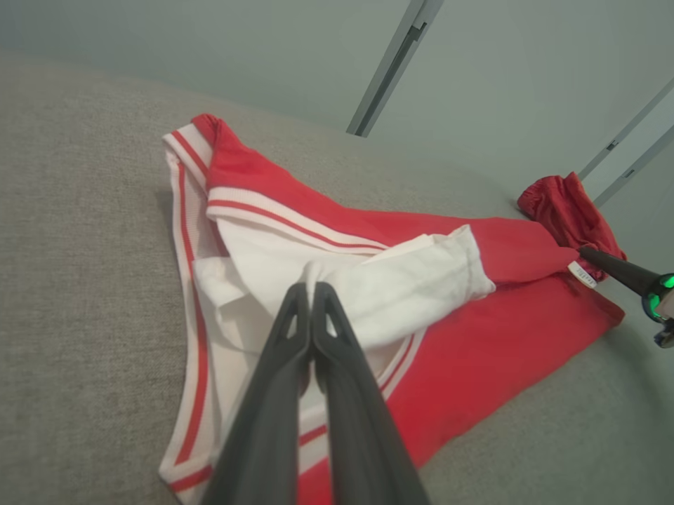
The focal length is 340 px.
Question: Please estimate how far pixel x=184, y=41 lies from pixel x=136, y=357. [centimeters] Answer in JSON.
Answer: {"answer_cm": 59.4}

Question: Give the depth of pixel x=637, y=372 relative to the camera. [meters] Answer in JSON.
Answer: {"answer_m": 0.328}

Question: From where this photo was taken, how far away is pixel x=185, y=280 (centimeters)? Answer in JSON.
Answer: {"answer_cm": 15.3}

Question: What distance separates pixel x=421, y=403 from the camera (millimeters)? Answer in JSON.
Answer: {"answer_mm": 159}

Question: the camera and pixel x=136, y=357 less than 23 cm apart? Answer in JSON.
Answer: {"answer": true}

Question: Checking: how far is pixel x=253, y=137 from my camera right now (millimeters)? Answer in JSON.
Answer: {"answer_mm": 291}

